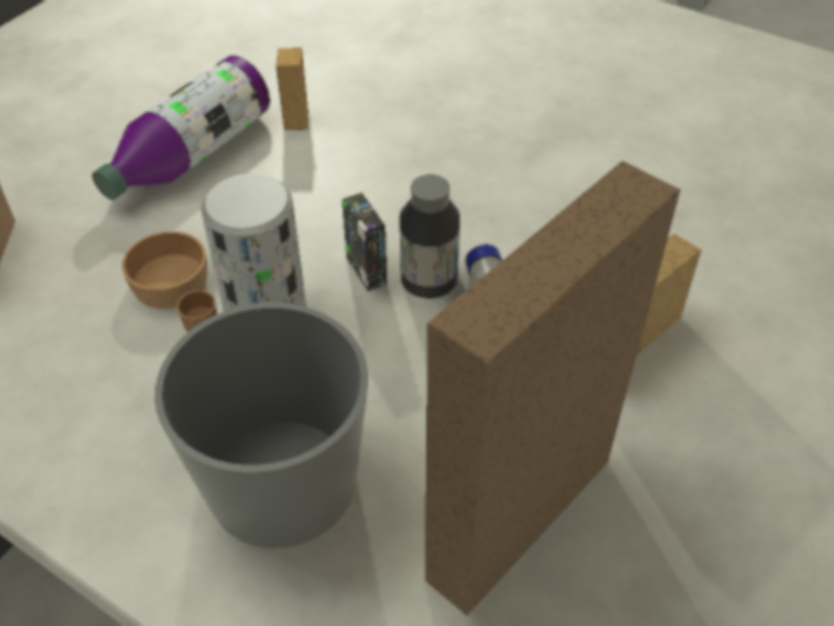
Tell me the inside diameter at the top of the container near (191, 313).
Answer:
approximately 2.8 cm
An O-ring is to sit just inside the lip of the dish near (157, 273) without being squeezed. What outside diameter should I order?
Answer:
approximately 6.4 cm
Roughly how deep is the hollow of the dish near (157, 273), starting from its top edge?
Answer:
approximately 2.3 cm
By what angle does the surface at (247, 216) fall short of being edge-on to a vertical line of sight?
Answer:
approximately 90 deg
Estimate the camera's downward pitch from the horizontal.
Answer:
approximately 48 deg
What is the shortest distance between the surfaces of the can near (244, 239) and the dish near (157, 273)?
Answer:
approximately 2.5 cm
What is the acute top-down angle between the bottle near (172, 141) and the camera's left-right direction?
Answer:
approximately 55 deg
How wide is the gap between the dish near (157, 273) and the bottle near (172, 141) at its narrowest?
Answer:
approximately 6.1 cm
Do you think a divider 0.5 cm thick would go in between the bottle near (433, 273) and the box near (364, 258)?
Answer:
yes
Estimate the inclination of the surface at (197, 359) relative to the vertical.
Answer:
approximately 6 deg
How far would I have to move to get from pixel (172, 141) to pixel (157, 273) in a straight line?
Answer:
approximately 12.6 cm
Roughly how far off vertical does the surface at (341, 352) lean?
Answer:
approximately 6 deg
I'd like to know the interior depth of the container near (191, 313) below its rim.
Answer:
approximately 1.7 cm
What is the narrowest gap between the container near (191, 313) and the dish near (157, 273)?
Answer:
approximately 0.6 cm
